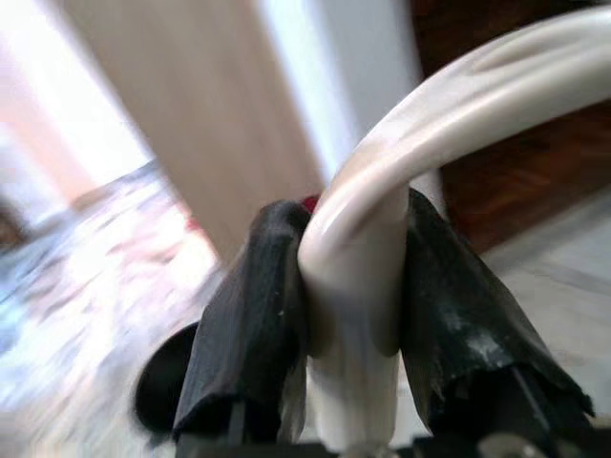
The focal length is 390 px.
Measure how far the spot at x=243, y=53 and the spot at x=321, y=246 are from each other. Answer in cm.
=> 98.7 centimeters.
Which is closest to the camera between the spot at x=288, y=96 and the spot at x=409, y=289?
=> The spot at x=409, y=289.
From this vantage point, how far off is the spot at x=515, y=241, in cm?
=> 90.5 centimeters.
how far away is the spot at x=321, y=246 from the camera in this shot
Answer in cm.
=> 6.4 centimeters.
